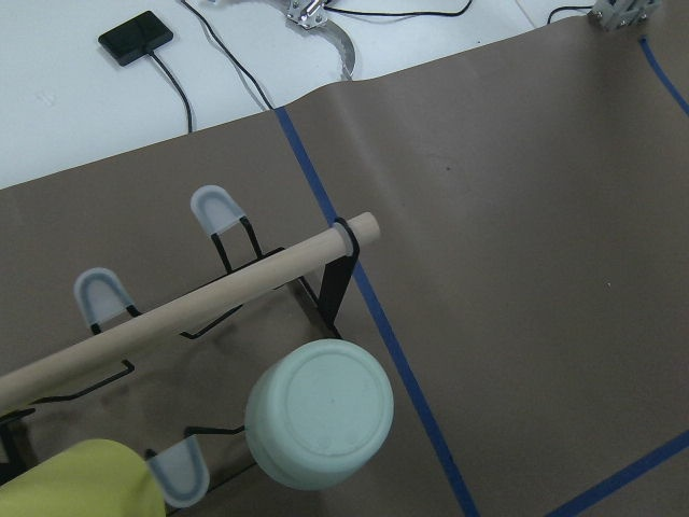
distance camera to point <124, 260>: 398mm
camera-to-point <309, 256> distance: 220mm
point <460, 246> depth value: 432mm
